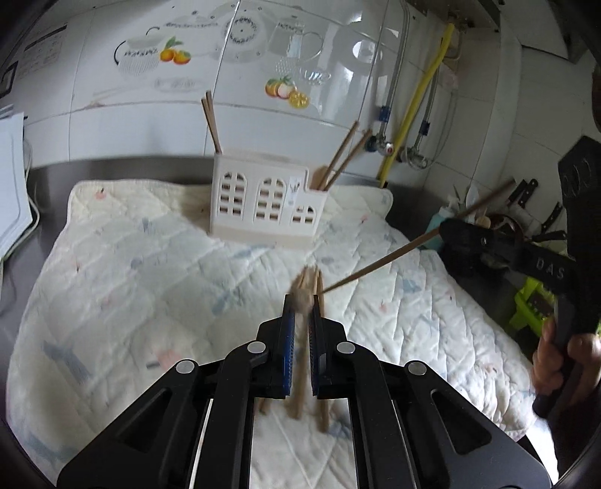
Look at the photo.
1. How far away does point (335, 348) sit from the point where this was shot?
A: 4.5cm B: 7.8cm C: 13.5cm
B
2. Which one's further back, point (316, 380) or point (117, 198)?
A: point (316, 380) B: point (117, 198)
B
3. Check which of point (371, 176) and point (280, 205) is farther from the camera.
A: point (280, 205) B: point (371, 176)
B
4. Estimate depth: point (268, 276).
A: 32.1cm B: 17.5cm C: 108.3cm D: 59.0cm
A
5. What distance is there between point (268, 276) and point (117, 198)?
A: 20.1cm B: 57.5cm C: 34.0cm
C
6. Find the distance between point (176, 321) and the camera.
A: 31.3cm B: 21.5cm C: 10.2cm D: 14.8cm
B
